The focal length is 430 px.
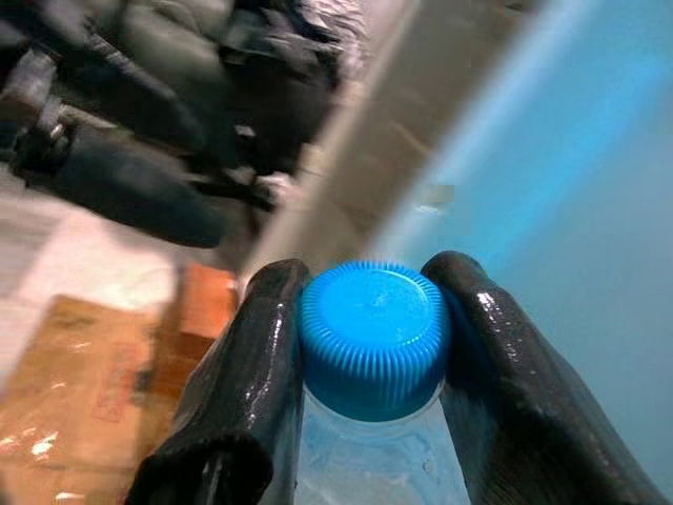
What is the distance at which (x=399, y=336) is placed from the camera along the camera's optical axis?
0.076 meters

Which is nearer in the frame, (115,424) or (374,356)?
(374,356)

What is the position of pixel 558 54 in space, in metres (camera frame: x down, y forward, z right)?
(-0.090, 0.200, 0.105)

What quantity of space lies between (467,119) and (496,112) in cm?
1.4

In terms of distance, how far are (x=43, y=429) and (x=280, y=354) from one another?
2.792ft

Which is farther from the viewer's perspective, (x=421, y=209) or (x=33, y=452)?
(x=33, y=452)

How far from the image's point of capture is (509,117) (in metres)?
0.214

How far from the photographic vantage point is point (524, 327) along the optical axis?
6.9 centimetres

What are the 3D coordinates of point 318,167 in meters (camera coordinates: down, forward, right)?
(-0.138, 0.754, -0.031)

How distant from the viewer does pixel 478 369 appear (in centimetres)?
6.8

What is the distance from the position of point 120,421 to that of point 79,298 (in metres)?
0.318

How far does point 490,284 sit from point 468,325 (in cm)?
1.2

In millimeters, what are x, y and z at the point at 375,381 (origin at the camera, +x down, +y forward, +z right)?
(23, 73, 7)

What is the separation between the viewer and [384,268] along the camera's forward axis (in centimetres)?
9.2

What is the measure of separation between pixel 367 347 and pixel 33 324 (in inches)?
39.11

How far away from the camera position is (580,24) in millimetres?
194

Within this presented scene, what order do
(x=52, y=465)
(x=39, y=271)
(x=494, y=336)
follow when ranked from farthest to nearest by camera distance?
(x=39, y=271), (x=52, y=465), (x=494, y=336)

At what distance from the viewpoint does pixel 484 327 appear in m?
0.070

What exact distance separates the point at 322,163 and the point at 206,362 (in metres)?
0.701

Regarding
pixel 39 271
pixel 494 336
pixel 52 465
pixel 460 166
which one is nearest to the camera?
pixel 494 336

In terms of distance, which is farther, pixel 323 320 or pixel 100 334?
pixel 100 334

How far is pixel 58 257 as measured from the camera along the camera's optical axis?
101.0 cm

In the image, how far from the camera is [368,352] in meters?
0.073
